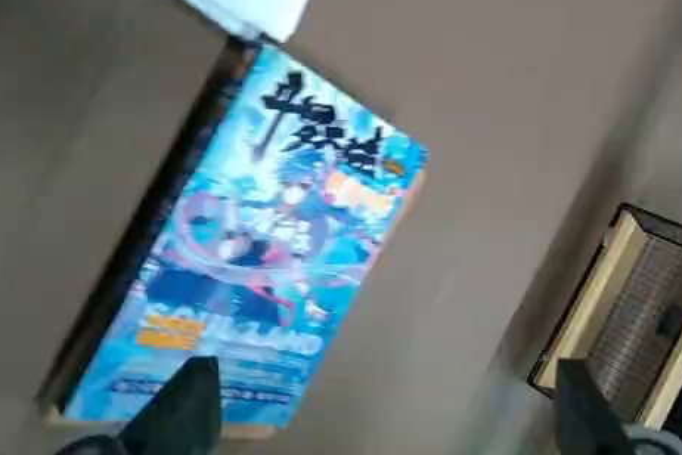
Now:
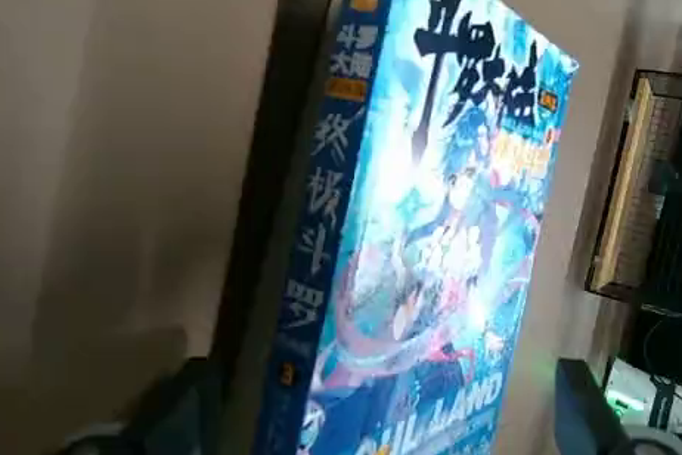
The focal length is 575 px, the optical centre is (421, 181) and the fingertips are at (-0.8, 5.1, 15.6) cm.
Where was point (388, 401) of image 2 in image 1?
[210, 294]
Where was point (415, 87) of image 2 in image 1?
[258, 123]
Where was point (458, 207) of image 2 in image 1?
[290, 203]
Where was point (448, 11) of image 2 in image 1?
[291, 91]
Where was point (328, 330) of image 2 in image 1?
[171, 224]
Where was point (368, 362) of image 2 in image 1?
[197, 259]
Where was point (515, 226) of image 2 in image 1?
[348, 239]
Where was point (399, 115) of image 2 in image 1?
[242, 133]
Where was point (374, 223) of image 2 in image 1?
[213, 182]
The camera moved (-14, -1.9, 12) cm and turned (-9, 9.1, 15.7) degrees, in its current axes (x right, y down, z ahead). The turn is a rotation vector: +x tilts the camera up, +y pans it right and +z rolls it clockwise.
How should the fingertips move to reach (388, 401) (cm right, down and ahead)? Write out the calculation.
In image 1: (210, 294)
Lens distortion: small
Corrected for the turn = (210, 294) rotated by (9, -9.1, -15.7) degrees = (136, 275)
Parallax in x = 136 - 388 = -252 px
Pixels from centre = 136 - 421 = -285 px
Depth = (focal length * move right - pixels from centre * move ahead) / parallax = (575 * (-14) - (-285) * 12) / (-252) = (-8050 - (-3420)) / (-252) = -4630 / (-252) = 18.4 cm
Right of the camera = (x - centre x) * depth / focal length = (388 - 421) * 18.4 / 575 = -1.1 cm
Down from the camera = (y - centre y) * depth / focal length = (401 - 181) * 18.4 / 575 = 7.0 cm
From the fingertips = (right, down, depth) - fingertips = (-1.1, 7.0, 18.4) - (-0.8, 5.1, 15.6) = (-0.3, 1.9, 2.8) cm
Between the fingers? no
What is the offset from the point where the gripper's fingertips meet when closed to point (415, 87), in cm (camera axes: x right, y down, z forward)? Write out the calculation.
In image 1: (258, 123)
Lens distortion: small
Corrected for the turn = (258, 123) rotated by (9, -9.1, -15.7) degrees = (126, 88)
Parallax in x = 126 - 415 = -289 px
Pixels from centre = 126 - 421 = -295 px
Depth = (focal length * move right - pixels from centre * move ahead) / parallax = (575 * (-14) - (-295) * 12) / (-289) = (-8050 - (-3540)) / (-289) = -4510 / (-289) = 15.6 cm
Right of the camera = (x - centre x) * depth / focal length = (415 - 421) * 15.6 / 575 = -0.2 cm
Down from the camera = (y - centre y) * depth / focal length = (87 - 181) * 15.6 / 575 = -2.6 cm
From the fingertips = (right, down, depth) - fingertips = (-0.2, -2.6, 15.6) - (-0.8, 5.1, 15.6) = (0.6, -7.7, 0.0) cm
Between the fingers? no
